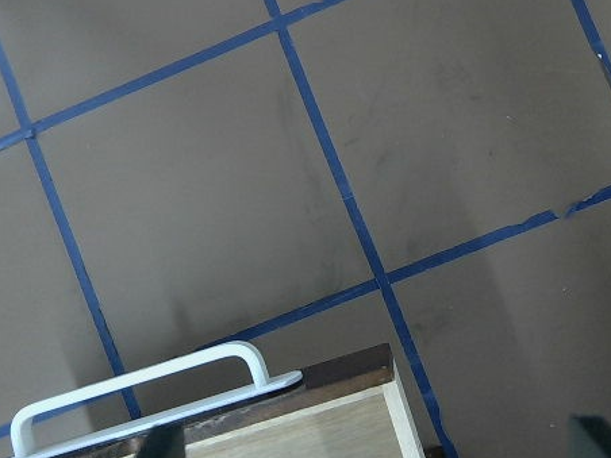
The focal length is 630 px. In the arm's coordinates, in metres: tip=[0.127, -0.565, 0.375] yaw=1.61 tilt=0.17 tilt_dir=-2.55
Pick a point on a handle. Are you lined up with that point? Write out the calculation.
Handle: at (231, 350)
Where the gripper would land: (382, 293)
Gap right in the picture ≈ -0.092 m
Gap up in the picture ≈ -0.020 m
Picture right, in the arm's axes = (cos(yaw), sin(yaw)) = (cos(1.61), sin(1.61)) = (-0.039, 0.999)
Picture up, in the arm's axes = (-sin(yaw), cos(yaw)) = (-0.999, -0.039)
Move = gap right · picture right + gap up · picture up = -0.092 · (-0.039, 0.999) + (-0.020) · (-0.999, -0.039) = (0.024, -0.091) m
Goal = tip + move = (0.127, -0.565) + (0.024, -0.091) = (0.151, -0.656) m
Length of the move = √(0.024² + (-0.091)²) = 0.094 m
Lined up (within 0.02 m)? 0.094 ≥ 0.02, so no
